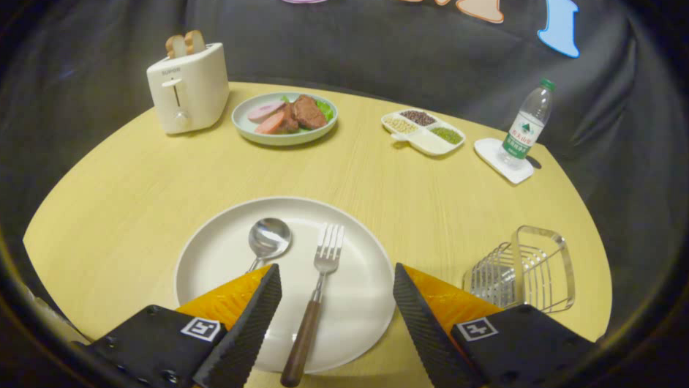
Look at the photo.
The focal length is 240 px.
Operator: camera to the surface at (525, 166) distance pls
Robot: Roughly 0.438 metres.
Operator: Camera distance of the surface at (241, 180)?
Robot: Roughly 0.327 metres.
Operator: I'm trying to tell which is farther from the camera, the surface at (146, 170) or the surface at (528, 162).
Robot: The surface at (528, 162).
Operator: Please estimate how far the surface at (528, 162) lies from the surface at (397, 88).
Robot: Roughly 0.459 metres.
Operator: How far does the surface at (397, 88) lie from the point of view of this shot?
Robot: Roughly 0.664 metres.
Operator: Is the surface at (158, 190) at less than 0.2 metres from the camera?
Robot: Nope.
